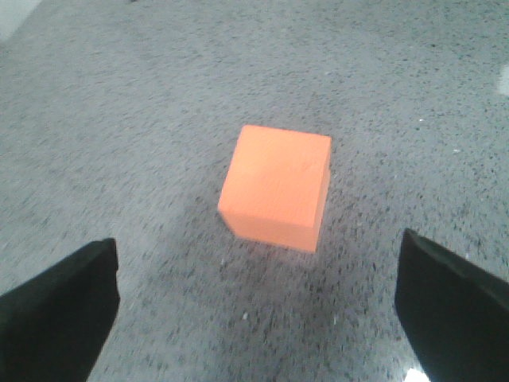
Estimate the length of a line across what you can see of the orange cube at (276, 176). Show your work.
Physical span: about 8.1 cm
Edge pixels: (264, 241), (286, 129)
Span in pixels = sqrt((286 - 264)^2 + (241 - 129)^2) = 114 px
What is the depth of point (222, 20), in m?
0.388
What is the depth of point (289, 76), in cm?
34.6
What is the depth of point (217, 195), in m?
0.309
